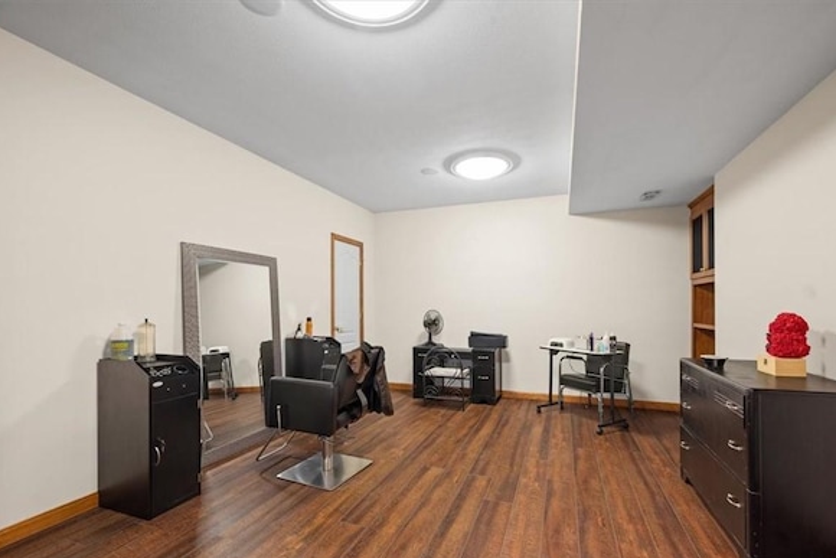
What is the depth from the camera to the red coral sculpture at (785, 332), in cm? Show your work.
Opposite edges: (787, 312), (787, 359)
Physical span parallel to the image plane ~ 24.1 cm
Apparent span = 359 - 312 = 47 px
Focal length ~ 360 px
Distance = focal length * physical span / apparent span = 360 * 24.1 / 47 = 184.6 cm
